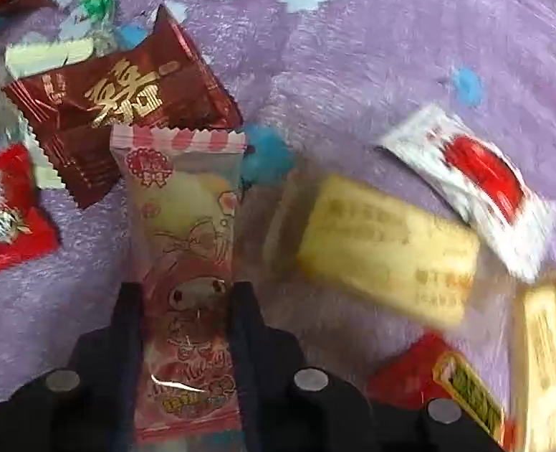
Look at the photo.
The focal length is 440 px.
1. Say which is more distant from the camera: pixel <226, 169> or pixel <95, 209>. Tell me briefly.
The farther one is pixel <95, 209>.
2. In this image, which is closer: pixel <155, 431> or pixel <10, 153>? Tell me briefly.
I'd say pixel <155, 431>.
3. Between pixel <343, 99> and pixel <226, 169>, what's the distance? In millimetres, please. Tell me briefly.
I get 69 mm.
